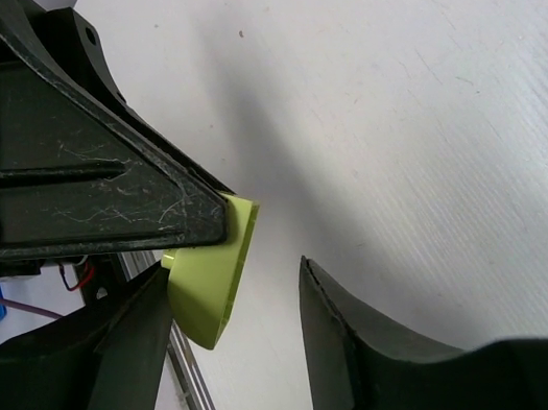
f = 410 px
Compute the depth of the surface at column 354, row 99 in camera coordinates. (Unit: centimetres) Answer: 28.1
Compute the norm of the vector from the surface at column 354, row 99 to the surface at column 254, row 324. (Unit: centimetres) Answer: 19.1
Determine whether the surface at column 56, row 232 or the surface at column 249, row 335 is closer to the camera. Answer: surface at column 56, row 232
How far does the surface at column 135, row 78 lie from the point of view of this shot, in centimetres? Answer: 43.5
Figure out whether the surface at column 254, row 324 or the surface at column 500, row 10 is nearer the camera. Answer: surface at column 500, row 10
The surface at column 500, row 10 and the surface at column 261, row 281: distance, in centimetres? Answer: 23.5
